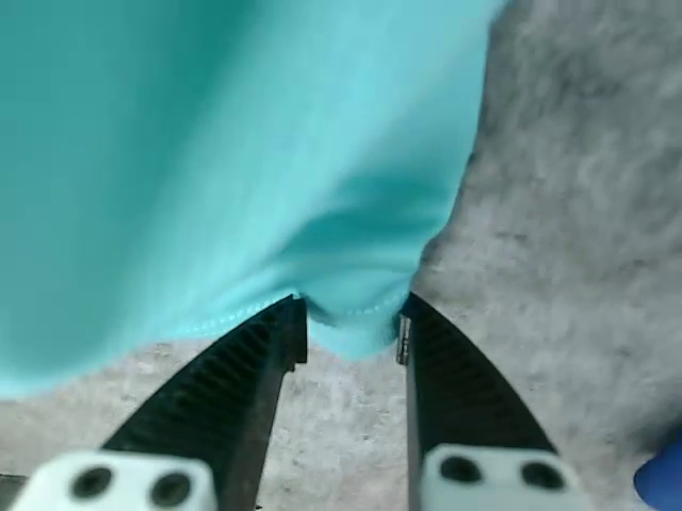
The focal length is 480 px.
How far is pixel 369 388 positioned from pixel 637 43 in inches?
4.64

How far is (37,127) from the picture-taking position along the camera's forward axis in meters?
0.098

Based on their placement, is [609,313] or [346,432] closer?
[609,313]

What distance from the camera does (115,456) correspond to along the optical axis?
0.258 feet

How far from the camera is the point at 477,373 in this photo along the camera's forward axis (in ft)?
0.324

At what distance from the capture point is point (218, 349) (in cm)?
10.7

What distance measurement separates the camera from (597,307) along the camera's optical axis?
11.9cm

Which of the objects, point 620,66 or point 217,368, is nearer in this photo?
point 620,66

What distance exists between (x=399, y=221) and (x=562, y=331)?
0.057 m

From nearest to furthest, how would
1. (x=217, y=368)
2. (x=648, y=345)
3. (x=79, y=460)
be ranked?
1. (x=79, y=460)
2. (x=217, y=368)
3. (x=648, y=345)

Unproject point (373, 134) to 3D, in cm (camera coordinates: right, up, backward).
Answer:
(0.7, 2.1, -8.8)

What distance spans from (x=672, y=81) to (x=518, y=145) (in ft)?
0.086

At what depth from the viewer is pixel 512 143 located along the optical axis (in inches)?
3.63

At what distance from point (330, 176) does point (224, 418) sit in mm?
50

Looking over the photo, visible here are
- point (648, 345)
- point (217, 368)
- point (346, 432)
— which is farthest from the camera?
point (346, 432)

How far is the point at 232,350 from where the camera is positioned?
10.7cm

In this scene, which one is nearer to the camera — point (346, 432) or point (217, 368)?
point (217, 368)

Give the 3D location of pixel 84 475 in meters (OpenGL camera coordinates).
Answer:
(-0.039, -0.035, -0.075)

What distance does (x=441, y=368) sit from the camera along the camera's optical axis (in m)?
0.100

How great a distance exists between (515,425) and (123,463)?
0.066 m

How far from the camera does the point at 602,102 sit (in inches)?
3.36

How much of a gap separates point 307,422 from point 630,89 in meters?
0.147

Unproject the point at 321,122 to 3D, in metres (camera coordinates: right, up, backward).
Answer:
(-0.003, 0.023, -0.088)
